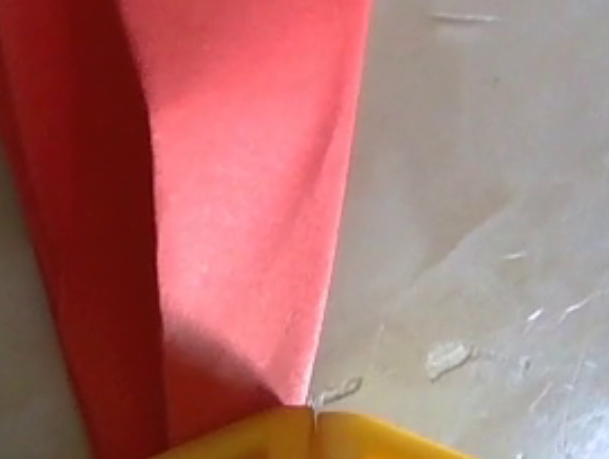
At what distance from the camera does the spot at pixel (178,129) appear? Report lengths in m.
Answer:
0.076 m
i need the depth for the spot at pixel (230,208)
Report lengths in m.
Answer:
0.081 m
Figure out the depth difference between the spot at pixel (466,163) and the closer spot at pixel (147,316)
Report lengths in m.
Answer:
0.023 m
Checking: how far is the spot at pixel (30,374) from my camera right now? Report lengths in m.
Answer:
0.079 m
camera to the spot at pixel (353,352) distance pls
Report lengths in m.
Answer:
0.100 m
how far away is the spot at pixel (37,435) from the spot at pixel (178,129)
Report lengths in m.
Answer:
0.030 m
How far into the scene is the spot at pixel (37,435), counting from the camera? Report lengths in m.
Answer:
0.081 m
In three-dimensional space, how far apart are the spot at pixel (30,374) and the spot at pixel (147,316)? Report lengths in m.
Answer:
0.011 m
